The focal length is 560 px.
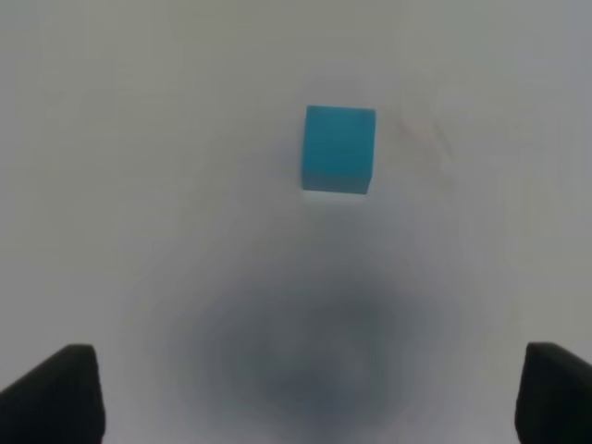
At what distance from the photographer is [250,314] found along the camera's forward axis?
0.332 metres

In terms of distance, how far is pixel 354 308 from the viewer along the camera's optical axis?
1.093ft

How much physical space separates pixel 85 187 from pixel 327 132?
15.4 cm

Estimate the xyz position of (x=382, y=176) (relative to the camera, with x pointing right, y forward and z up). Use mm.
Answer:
(51, 351, 31)

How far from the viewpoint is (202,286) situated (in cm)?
33.5

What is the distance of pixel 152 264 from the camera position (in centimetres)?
33.8

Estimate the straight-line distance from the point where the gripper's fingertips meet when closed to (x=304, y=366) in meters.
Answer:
0.209

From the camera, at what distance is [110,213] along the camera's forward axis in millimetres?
344

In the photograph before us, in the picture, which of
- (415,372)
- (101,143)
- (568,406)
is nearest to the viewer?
(568,406)

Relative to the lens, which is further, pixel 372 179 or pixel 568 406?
pixel 372 179

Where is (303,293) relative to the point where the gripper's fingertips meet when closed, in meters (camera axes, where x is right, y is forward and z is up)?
(-0.002, 0.211, -0.011)

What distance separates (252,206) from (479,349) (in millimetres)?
159

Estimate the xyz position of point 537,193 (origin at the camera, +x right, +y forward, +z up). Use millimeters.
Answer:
(146, 350, 20)

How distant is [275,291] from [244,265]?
0.081ft

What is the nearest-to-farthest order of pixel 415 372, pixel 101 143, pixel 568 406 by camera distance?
pixel 568 406, pixel 415 372, pixel 101 143

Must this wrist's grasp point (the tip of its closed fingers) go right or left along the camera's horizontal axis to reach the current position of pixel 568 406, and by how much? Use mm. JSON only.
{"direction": "right", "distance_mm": 46}

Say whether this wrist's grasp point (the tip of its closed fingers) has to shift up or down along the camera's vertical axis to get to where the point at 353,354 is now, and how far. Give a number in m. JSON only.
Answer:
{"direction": "down", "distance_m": 0.045}

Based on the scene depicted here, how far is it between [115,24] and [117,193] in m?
0.115

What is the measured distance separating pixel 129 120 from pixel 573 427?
1.040 ft

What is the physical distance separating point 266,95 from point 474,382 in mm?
215

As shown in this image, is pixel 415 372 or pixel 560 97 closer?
pixel 415 372

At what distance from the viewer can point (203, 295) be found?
0.334 m

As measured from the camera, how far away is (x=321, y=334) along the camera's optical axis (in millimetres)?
330

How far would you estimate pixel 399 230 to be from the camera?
0.344 m

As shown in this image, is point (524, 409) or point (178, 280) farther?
point (178, 280)

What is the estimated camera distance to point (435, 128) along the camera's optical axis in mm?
358

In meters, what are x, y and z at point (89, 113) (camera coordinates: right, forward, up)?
(-0.134, 0.357, 0.071)
